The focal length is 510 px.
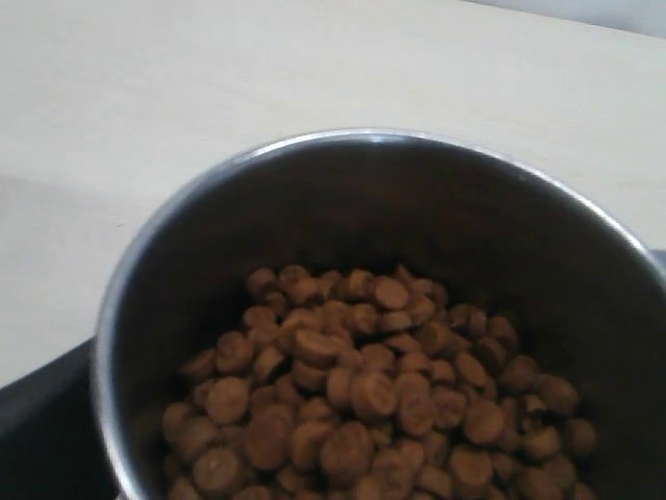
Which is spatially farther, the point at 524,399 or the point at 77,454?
the point at 524,399

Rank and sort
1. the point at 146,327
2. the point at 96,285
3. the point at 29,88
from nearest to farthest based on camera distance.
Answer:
the point at 146,327
the point at 96,285
the point at 29,88

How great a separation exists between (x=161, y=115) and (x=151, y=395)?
165mm

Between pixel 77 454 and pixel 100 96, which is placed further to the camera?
pixel 100 96

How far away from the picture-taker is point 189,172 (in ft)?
0.68

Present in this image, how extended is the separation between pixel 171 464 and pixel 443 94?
23.3cm

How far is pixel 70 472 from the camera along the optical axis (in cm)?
6.9

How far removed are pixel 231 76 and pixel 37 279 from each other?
0.472ft

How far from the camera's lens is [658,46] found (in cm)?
35.8

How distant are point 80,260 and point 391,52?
0.697 feet

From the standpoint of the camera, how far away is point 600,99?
29.1 centimetres

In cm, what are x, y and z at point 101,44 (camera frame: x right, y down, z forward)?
(-12.1, -9.7, 27.1)

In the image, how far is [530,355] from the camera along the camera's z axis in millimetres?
108

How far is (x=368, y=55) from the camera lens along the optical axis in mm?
298

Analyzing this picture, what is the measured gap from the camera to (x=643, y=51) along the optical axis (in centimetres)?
34.9

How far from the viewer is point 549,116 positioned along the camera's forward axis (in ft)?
0.89

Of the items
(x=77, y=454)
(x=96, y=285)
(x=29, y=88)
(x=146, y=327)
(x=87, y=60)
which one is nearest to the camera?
(x=77, y=454)

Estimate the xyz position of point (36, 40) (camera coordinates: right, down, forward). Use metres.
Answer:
(-0.152, -0.097, 0.266)

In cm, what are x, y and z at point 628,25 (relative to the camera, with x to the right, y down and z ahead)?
(20.8, -14.3, 36.4)

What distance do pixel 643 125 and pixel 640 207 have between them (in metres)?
0.08

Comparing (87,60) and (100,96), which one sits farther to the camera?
(87,60)

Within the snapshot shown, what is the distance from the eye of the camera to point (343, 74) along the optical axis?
0.28m

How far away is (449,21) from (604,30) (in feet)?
0.38
